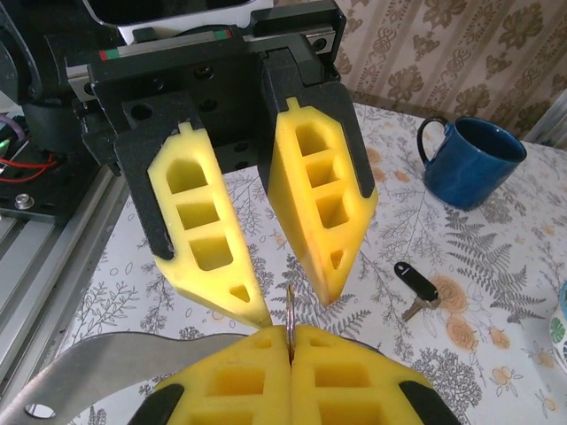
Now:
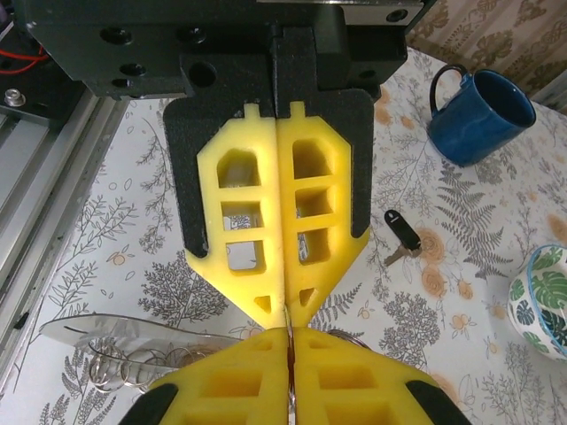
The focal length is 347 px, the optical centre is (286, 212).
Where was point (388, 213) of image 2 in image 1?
[398, 266]
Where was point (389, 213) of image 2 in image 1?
[398, 266]
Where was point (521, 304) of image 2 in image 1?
[565, 345]
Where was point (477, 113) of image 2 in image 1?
[466, 156]
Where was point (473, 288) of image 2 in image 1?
[508, 335]
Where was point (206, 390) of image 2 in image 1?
on the gripper
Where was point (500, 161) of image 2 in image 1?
[506, 200]
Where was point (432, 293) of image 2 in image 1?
[463, 346]
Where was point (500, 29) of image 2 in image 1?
[474, 84]
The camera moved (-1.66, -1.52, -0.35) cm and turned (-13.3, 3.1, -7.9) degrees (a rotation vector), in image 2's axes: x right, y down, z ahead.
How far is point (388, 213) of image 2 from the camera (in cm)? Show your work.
Match in image 1: (398, 266)
Lens distortion: small
Corrected for the turn = (398, 266) rotated by (13.3, -3.1, 7.9) degrees = (374, 198)
Disparity in y = 198 − 213 = -15 px
Pixels from centre = 198 − 212 = -14 px
Depth = (focal length × move down − pixels from centre × move ahead) ÷ disparity = (347 × (-1.52) − (-14) × (-0.35)) ÷ (-15) = (-527.44 − 4.9) ÷ (-15) = -532.34 ÷ (-15) = 35.5 cm
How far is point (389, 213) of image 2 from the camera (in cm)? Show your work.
Match in image 1: (398, 266)
Lens distortion: small
Corrected for the turn = (398, 266) rotated by (13.3, -3.1, 7.9) degrees = (374, 198)
Disparity in x = 374 − 389 = -15 px
Pixels from centre = 374 − 286 = 88 px
Depth = (focal length × move right − pixels from centre × move ahead) ÷ disparity = (347 × (-1.66) − 88 × (-0.35)) ÷ (-15) = (-576.02 − (-30.8)) ÷ (-15) = -545.22 ÷ (-15) = 36.3 cm
